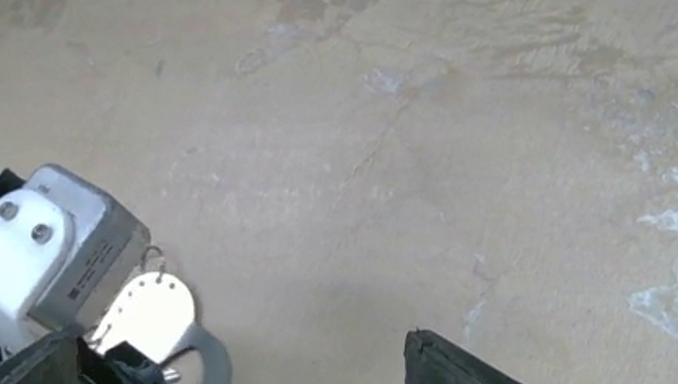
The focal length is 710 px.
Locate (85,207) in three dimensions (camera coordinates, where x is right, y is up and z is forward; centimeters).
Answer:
(-7.3, -0.4, 19.7)

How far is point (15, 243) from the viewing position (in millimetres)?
193

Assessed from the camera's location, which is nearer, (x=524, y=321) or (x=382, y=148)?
(x=524, y=321)

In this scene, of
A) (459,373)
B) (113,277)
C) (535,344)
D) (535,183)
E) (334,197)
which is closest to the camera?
(459,373)

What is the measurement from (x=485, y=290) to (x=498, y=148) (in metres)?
0.070

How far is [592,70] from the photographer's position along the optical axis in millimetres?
357

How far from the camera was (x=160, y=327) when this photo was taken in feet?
1.203

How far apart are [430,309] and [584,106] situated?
0.121 metres

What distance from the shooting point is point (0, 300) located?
18.7cm

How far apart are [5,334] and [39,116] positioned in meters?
0.275

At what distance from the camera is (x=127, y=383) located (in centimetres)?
22.4

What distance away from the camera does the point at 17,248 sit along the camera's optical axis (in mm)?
192

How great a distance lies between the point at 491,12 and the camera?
15.02 inches

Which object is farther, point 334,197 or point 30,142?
point 30,142

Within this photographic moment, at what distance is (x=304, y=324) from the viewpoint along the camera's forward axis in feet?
1.145

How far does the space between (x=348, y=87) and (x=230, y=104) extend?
7.0cm

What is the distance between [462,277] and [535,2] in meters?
0.148

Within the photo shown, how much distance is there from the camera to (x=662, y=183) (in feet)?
1.088

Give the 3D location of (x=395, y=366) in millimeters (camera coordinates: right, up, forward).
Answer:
(26, -81, 332)

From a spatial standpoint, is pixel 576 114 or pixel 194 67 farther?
pixel 194 67

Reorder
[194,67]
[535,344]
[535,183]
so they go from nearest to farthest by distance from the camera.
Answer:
[535,344] → [535,183] → [194,67]

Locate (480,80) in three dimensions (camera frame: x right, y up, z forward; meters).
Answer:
(0.070, 0.056, 0.370)

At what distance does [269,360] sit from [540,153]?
0.540 ft
